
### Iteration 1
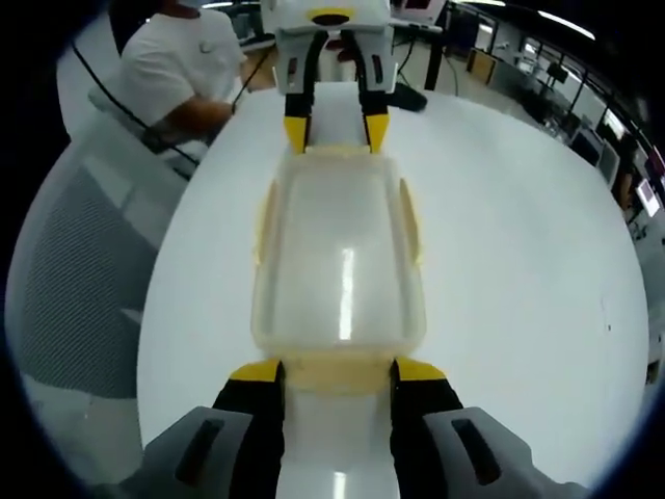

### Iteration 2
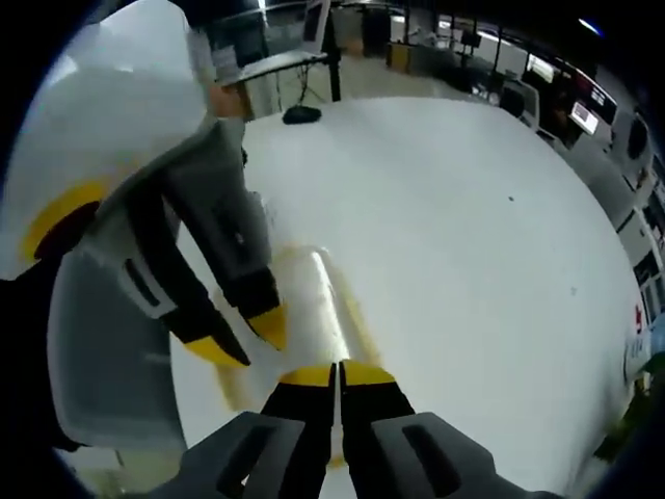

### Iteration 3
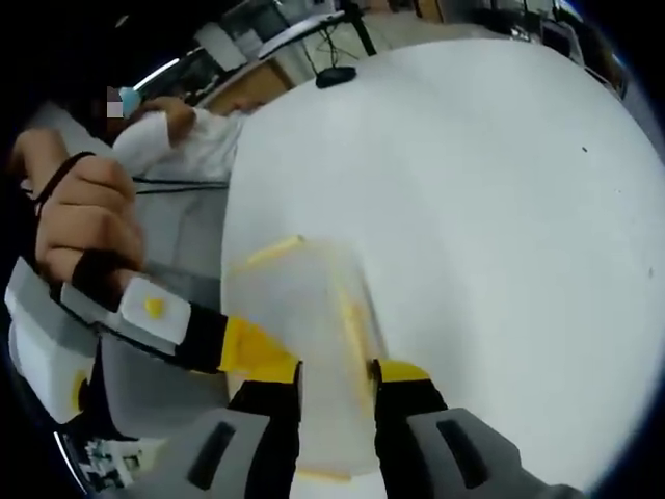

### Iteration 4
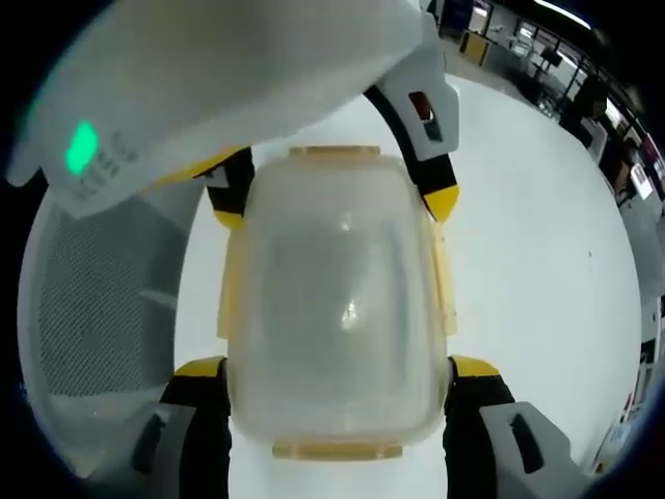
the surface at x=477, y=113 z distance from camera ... 11 in
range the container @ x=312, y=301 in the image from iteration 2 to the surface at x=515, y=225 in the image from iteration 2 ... 13 in
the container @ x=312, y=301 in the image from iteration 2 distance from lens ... 9 in
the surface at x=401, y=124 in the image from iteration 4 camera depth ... 3 in
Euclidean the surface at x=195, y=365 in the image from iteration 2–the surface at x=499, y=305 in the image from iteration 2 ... 15 in
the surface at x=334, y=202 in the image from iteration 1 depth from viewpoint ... 7 in
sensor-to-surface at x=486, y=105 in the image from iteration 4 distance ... 12 in
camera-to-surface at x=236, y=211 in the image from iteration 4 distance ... 5 in
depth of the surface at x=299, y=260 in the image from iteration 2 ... 10 in
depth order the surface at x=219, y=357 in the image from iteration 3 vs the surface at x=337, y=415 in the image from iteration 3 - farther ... the surface at x=337, y=415 in the image from iteration 3
